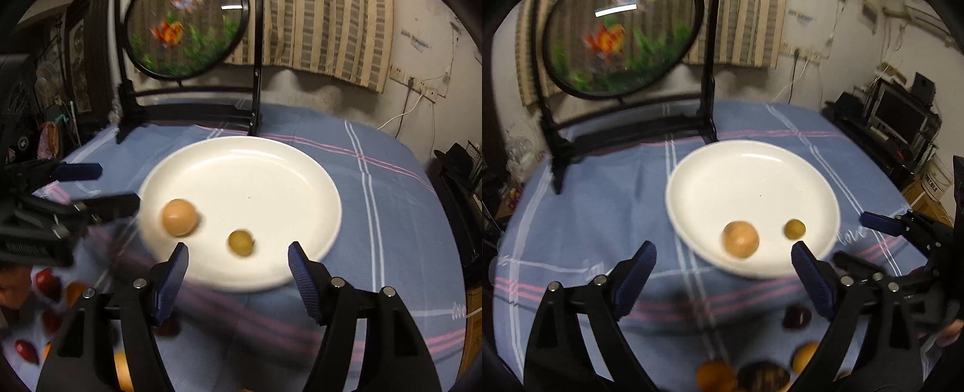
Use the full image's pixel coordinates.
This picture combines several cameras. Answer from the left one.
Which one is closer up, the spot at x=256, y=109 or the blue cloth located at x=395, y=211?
blue cloth located at x=395, y=211
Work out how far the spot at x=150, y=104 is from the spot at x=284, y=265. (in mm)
470
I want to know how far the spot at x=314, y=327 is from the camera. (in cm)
13.5
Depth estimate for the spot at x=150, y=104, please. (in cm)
40.4
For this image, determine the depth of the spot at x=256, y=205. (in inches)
9.6
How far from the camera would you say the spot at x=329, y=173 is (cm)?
28.1
